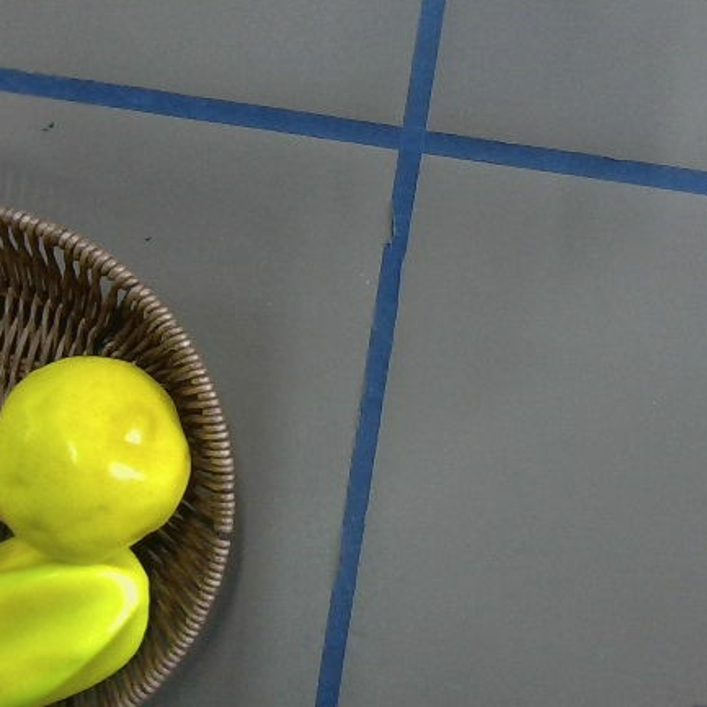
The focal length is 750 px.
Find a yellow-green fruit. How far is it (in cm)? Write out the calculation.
Location: (87, 469)
Opposite edges: (11, 392), (161, 523)
Span in pixels = √((161 − 11)² + (523 − 392)²) = 199 px
True span ≈ 7.2 cm
Distance = focal length × true span / span in pixels = 750 × 7.2 / 199 = 27.1 cm
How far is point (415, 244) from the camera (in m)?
0.33
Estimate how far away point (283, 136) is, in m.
0.33
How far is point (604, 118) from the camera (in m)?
0.33
